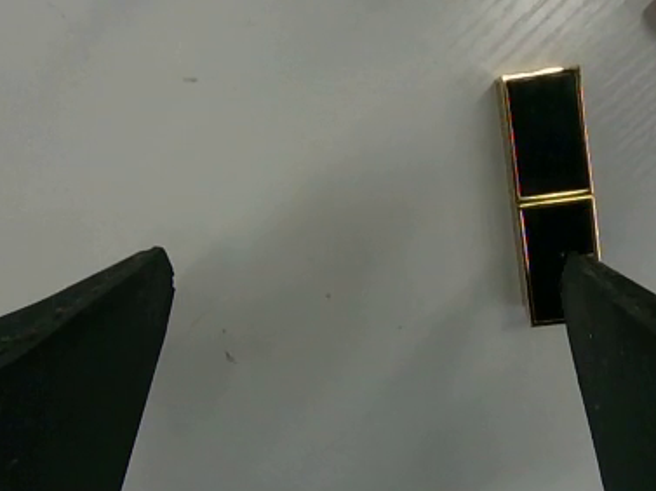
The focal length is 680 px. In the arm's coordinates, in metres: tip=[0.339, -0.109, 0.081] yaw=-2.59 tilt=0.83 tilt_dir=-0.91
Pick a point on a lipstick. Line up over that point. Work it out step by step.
Lipstick: pixel (547, 194)
Going straight down, the gripper lands at: (401, 227)
Offset right in the picture: about 0.044 m
Offset up in the picture: about 0.012 m
Picture right, in the arm's axes = (cos(yaw), sin(yaw)) = (cos(-2.59), sin(-2.59)) = (-0.852, -0.524)
Picture up, in the arm's axes = (-sin(yaw), cos(yaw)) = (0.524, -0.852)
Move = offset right * picture right + offset up * picture up = 0.044 * (-0.852, -0.524) + 0.012 * (0.524, -0.852) = (-0.031, -0.033) m
Goal = tip + move = (0.339, -0.109) + (-0.031, -0.033) = (0.308, -0.142) m
Distance to move = sqrt((-0.031)^2 + (-0.033)^2) = 0.045 m
Lined up before the move (within 0.02 m)? 0.045 >= 0.02, so no
